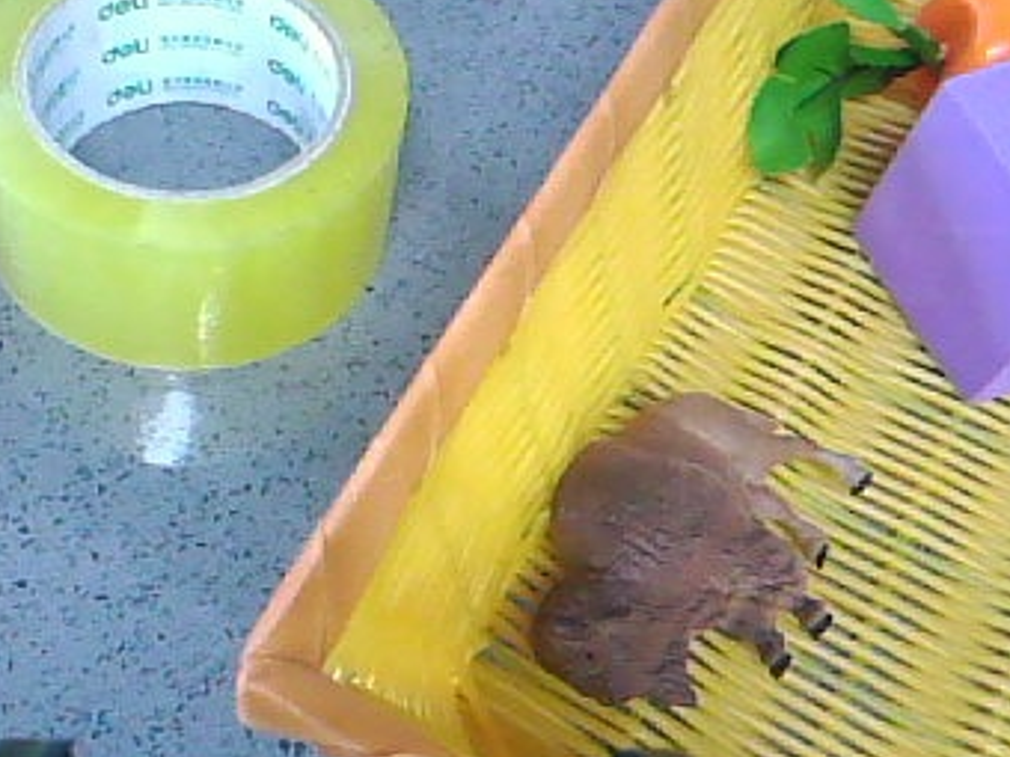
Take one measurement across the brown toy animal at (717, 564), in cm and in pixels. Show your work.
Physical size: about 5.4 cm
Endpoints: (555, 520), (807, 589)
Apparent size = sqrt((807 - 555)^2 + (589 - 520)^2) = 261 px
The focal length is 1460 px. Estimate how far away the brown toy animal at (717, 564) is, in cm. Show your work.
Distance = focal length * physical size / apparent size = 1460 * 5.4 / 261 = 30.2 cm
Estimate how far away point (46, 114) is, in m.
0.38
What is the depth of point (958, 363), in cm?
36.8
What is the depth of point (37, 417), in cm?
35.8
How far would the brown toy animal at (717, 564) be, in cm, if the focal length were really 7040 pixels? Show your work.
Distance = focal length * physical size / apparent size = 7040 * 5.4 / 261 = 145.7 cm
